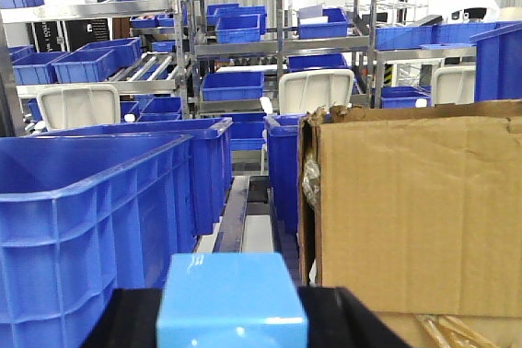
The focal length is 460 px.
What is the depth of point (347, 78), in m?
2.264
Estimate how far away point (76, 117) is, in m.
2.258
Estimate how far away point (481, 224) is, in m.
0.343
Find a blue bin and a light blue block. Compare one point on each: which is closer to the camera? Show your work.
Blue bin: at (46, 222), depth ≈ 26.5 cm
Light blue block: at (232, 320), depth ≈ 8.9 cm
Compare the depths: 8.9 < 26.5
Closer: light blue block
